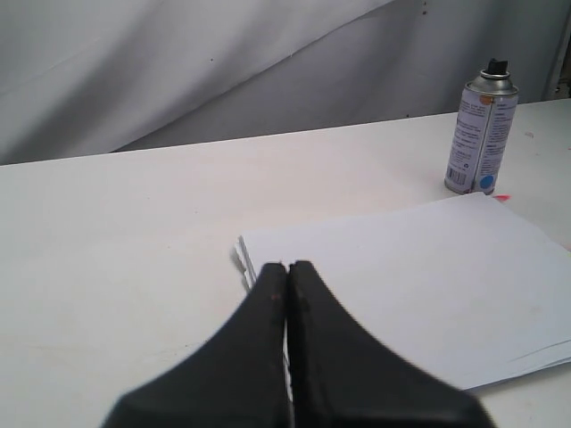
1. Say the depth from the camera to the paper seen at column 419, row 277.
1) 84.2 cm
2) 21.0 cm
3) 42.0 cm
3) 42.0 cm
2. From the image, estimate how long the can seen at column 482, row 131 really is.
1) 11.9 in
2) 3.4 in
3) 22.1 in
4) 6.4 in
4) 6.4 in
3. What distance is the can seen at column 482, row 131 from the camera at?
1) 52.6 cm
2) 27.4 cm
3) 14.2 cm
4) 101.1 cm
1) 52.6 cm
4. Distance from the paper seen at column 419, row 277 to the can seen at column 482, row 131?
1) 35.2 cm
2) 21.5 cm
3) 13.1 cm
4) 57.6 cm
2) 21.5 cm
